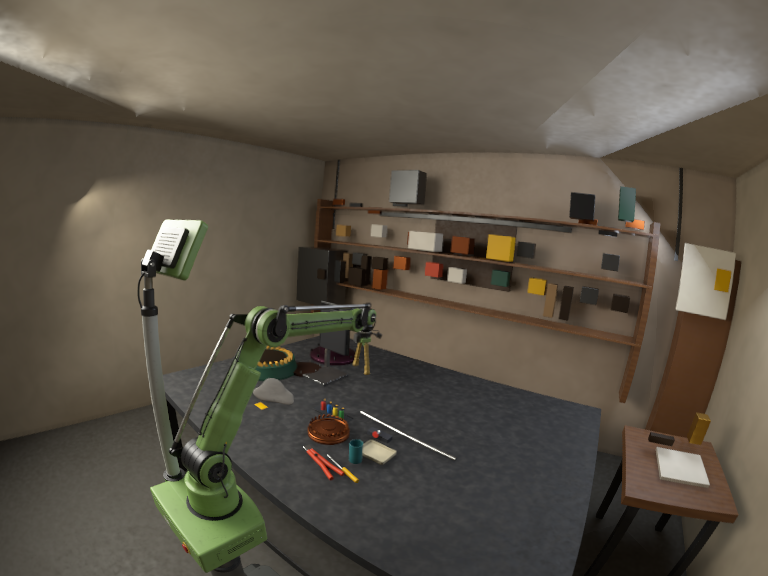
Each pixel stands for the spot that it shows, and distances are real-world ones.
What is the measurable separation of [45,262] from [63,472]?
1773mm

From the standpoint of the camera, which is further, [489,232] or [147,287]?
[489,232]

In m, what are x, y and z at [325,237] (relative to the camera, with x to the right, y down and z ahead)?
(-0.769, -0.664, 4.503)

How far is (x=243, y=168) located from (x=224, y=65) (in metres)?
2.16

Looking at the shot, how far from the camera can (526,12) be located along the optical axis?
3.114 feet

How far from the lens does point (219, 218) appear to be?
347.6cm

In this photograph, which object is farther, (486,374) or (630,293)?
(486,374)

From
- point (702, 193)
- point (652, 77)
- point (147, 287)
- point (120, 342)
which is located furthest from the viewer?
point (120, 342)

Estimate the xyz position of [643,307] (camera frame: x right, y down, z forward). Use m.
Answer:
(2.158, 0.162, 2.336)

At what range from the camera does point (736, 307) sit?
1.81 metres

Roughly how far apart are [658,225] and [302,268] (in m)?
3.92

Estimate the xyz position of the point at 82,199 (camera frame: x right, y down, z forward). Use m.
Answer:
(-2.676, -0.786, 2.204)

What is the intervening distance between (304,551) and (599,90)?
10.493 ft

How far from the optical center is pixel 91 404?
8.036 ft

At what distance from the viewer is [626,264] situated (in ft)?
8.61

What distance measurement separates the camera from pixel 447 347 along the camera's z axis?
378.4 centimetres

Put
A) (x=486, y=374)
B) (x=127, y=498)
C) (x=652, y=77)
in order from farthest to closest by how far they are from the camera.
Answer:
(x=486, y=374) > (x=127, y=498) > (x=652, y=77)

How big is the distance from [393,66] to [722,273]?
9.463ft

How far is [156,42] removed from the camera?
115.5cm

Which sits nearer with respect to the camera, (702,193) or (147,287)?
(147,287)

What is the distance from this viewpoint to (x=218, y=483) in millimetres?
882

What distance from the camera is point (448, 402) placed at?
2.29 m

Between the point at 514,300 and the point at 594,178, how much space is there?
4.719ft
